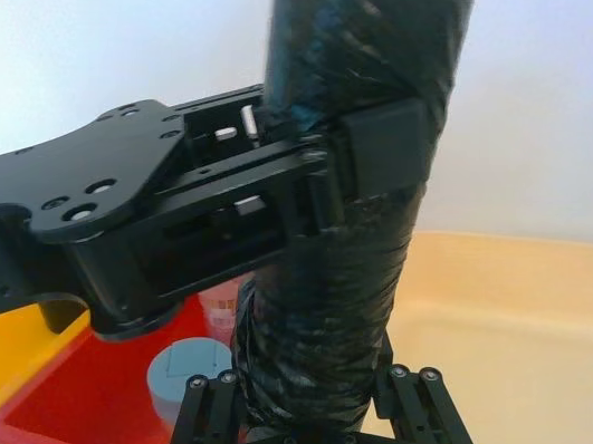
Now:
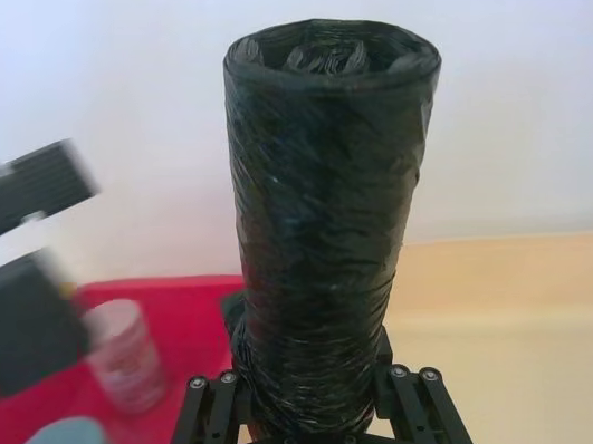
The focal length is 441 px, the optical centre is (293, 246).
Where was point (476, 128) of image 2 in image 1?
out of view
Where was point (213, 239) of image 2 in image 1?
hidden
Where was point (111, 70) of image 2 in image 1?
[253, 31]
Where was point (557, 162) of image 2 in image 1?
out of view
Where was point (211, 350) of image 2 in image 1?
hidden
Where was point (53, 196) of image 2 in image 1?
moved
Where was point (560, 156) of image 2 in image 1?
out of view
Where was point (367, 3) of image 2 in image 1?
out of view
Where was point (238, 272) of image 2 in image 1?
hidden
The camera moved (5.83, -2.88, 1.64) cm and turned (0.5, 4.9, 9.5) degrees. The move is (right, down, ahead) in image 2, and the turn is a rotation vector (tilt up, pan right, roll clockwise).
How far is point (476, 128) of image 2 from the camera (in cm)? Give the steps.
Match in image 1: out of view, so can't triangulate
Depth by eye ~ 36.3 cm
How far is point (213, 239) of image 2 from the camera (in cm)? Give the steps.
Match in image 1: hidden, so can't triangulate
Depth by eye ~ 47.8 cm
